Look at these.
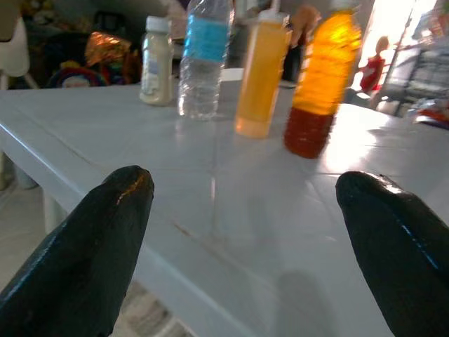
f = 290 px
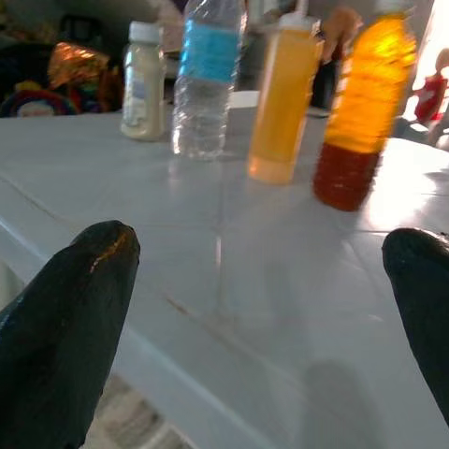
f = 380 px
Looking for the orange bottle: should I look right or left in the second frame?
right
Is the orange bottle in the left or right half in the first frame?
right
